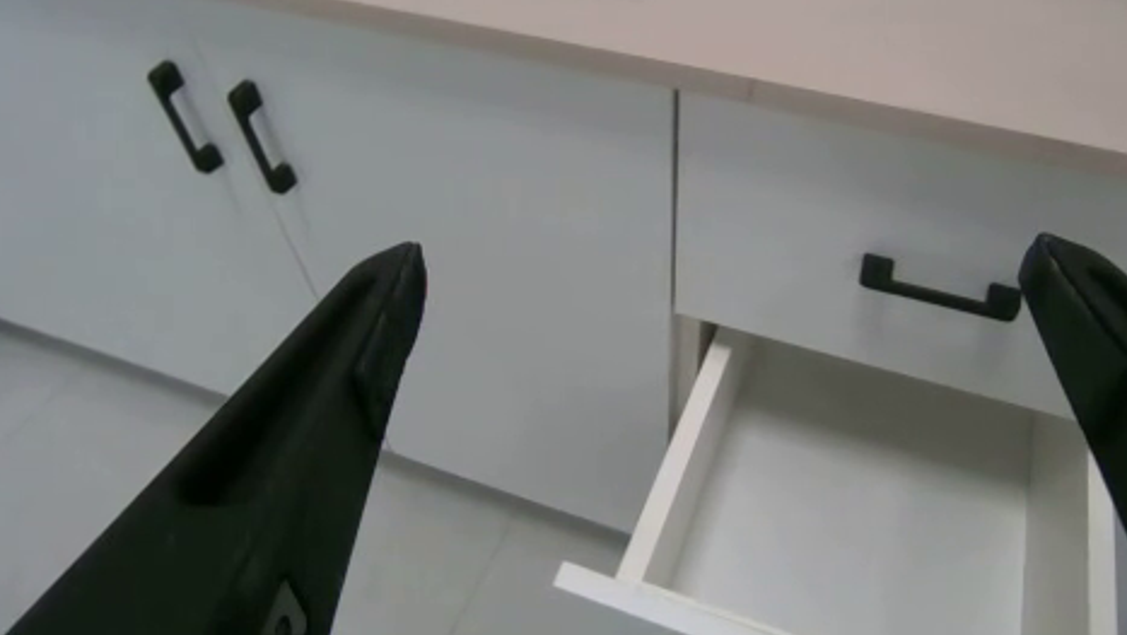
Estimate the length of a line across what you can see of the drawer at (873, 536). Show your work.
Physical size ≈ 32.8 cm
Edges: (652, 491), (1113, 585)
Size in pixels = √((1113 − 652)² + (585 − 491)²) = 470 px
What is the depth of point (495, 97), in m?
0.533
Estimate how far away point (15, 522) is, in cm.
102.1
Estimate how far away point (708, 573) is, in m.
0.674
